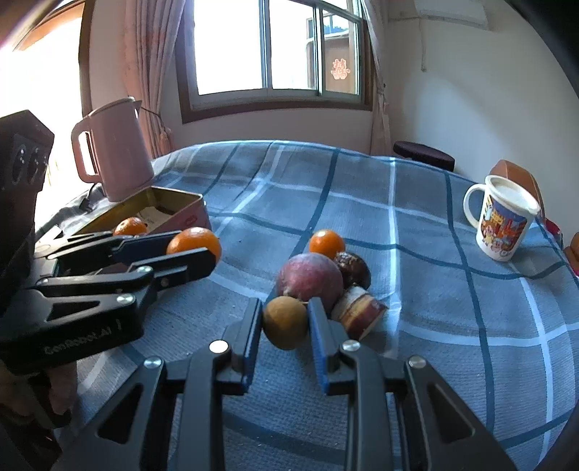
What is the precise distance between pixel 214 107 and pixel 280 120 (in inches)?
19.59

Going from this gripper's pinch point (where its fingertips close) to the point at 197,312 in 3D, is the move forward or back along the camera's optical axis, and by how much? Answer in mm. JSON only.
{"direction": "forward", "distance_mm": 43}

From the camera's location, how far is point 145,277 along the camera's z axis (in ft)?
0.298

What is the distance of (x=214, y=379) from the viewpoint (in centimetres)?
6.2

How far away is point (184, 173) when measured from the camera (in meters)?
0.432

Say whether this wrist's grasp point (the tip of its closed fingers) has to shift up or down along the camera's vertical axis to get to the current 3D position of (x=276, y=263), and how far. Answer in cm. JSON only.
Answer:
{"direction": "up", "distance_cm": 2.1}

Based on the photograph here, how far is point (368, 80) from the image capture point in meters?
1.652

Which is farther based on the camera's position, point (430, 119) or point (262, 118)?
point (430, 119)

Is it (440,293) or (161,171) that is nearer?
(440,293)

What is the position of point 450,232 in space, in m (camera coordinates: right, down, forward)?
(0.245, -0.022, 0.255)

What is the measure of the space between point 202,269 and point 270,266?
9.9 centimetres

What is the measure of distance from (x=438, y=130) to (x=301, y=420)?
8.470ft

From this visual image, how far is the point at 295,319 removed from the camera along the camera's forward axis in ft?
0.352

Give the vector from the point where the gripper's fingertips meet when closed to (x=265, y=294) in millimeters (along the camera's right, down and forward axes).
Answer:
(-16, 4, 61)

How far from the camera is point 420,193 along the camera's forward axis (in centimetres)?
29.8

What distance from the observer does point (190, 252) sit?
12.0 centimetres

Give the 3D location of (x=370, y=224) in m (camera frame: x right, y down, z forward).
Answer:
(0.114, -0.030, 0.270)

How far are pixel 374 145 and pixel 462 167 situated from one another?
100.8 centimetres

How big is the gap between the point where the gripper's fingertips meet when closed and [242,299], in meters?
0.068

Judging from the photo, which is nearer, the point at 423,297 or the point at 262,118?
the point at 423,297

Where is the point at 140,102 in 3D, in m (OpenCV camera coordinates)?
(-0.330, -0.336, 0.351)

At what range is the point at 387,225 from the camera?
26.7 centimetres

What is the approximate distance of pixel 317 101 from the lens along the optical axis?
1458 mm

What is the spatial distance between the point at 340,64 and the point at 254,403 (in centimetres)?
237.7

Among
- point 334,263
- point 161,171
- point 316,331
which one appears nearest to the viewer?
point 316,331

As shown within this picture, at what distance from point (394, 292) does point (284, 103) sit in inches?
61.02

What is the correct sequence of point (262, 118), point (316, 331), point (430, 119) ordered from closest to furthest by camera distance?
point (316, 331)
point (262, 118)
point (430, 119)
